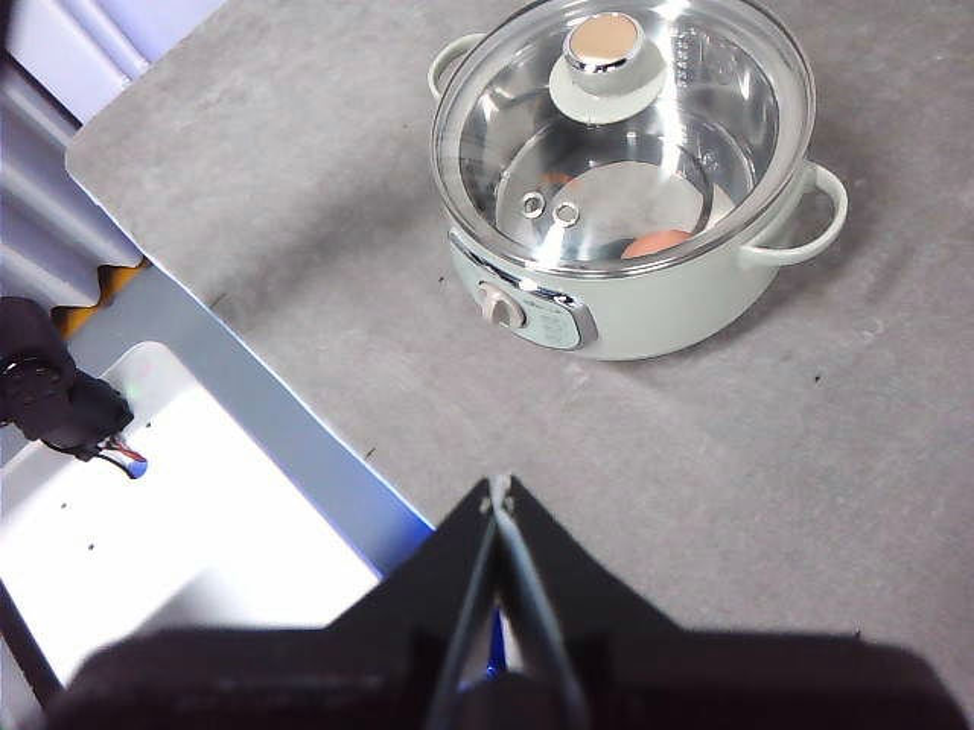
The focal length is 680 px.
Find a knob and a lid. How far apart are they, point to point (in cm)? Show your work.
Knob: at (498, 307), depth ≈ 44.9 cm
Lid: at (580, 98), depth ≈ 40.7 cm
Difference across the image ≈ 13.0 cm
Depth difference = 44.9 - 40.7 = 4.2 cm
Total distance = √(difference across the image² + depth difference²) = √(13.0² + 4.2²) = 13.7 cm
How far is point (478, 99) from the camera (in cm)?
48.7
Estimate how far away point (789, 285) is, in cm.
51.1
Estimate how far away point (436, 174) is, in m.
0.454
